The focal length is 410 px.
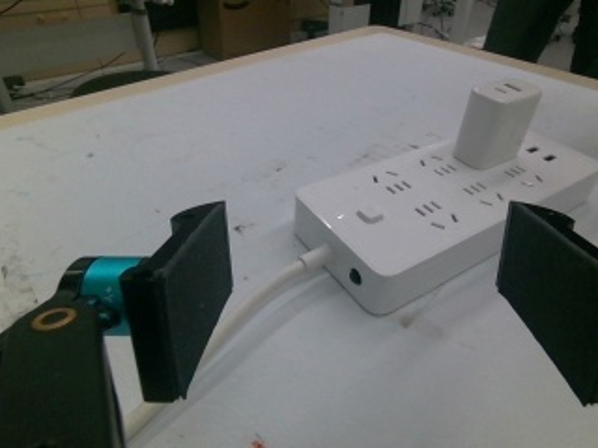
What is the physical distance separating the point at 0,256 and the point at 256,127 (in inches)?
8.47

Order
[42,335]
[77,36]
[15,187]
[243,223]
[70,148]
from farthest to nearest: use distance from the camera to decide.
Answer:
[77,36] → [70,148] → [15,187] → [243,223] → [42,335]

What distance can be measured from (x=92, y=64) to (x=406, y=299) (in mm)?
2560

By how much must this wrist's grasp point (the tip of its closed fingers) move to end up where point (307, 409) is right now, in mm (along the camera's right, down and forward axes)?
(-15, 76, 59)

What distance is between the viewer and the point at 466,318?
0.676ft

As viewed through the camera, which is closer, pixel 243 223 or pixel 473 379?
pixel 473 379

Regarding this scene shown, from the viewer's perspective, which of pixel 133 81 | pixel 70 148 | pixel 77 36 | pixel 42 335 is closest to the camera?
pixel 42 335

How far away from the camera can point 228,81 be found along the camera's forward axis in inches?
18.39

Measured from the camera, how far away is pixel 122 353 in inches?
7.51

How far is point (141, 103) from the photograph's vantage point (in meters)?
0.415

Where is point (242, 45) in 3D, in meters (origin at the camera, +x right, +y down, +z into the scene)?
(-0.351, -1.118, 2.566)

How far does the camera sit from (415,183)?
0.826 ft

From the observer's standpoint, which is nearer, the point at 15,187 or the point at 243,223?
the point at 243,223

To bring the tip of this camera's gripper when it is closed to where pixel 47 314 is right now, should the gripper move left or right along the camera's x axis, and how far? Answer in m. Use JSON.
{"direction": "left", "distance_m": 0.060}

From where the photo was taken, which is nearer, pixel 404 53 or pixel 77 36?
pixel 404 53

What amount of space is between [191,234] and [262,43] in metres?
2.824

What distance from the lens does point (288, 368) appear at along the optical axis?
18.5cm

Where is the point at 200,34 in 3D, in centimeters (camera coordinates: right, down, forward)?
(-61.8, -120.7, 262.3)

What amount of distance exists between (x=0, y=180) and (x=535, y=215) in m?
0.343

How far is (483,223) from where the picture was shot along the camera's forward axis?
22.2cm

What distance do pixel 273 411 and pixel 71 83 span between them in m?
2.507

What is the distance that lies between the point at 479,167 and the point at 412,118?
0.150 m

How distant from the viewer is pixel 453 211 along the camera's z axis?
0.229 meters

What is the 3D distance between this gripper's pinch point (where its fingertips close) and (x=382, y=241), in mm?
101

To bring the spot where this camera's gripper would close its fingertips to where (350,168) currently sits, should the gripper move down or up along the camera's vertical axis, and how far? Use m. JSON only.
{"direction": "up", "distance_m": 0.046}

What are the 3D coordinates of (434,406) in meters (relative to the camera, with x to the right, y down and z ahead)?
(0.058, 0.078, 0.170)

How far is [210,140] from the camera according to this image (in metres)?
0.354
